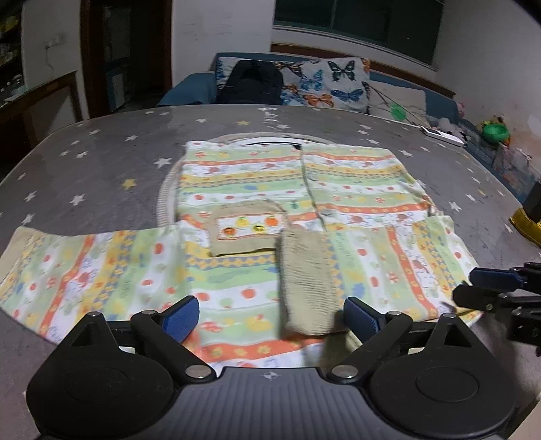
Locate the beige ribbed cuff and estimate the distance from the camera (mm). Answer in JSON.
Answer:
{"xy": [308, 281], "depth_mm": 176}

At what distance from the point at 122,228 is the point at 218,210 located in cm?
10.1

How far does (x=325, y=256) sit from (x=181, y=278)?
11.2 centimetres

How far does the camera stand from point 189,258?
18.8cm

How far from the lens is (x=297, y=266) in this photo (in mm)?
185

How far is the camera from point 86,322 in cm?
7.4

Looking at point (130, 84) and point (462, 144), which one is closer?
point (462, 144)

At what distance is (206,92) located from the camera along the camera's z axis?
46.87 inches

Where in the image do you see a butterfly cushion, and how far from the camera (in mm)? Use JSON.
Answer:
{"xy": [331, 81], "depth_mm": 1534}

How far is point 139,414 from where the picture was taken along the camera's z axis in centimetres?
3.9

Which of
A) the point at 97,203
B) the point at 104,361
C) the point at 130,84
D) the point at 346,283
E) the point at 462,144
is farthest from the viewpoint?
the point at 130,84

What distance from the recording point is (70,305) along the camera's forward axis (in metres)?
0.145

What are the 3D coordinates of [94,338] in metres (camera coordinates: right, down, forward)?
(-0.062, 0.035, 0.066)

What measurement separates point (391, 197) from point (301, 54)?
2000 mm

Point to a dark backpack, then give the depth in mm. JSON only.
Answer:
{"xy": [250, 81], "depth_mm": 1174}

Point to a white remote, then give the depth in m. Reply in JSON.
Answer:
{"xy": [443, 134], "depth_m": 0.574}

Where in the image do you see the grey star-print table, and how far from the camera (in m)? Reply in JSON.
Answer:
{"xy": [101, 162], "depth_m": 0.308}

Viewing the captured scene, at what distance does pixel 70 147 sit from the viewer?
1.161 feet

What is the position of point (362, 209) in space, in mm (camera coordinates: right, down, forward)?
(105, -33, 278)

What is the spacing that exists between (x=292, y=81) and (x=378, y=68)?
3.200 ft

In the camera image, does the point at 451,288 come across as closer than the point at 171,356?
No

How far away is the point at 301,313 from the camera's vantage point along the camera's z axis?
0.158 metres
